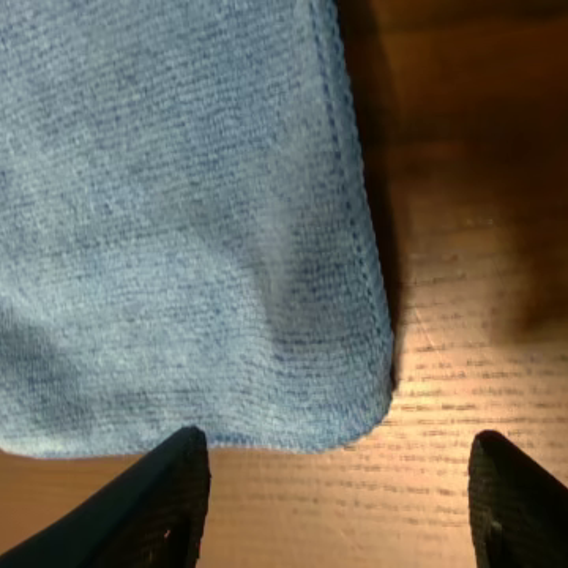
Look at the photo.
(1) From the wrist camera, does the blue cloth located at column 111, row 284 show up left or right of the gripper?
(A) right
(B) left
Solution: (B)
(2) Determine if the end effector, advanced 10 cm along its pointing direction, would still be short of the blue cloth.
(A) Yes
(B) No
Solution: (B)
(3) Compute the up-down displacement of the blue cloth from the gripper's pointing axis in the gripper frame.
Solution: 1.4 cm up
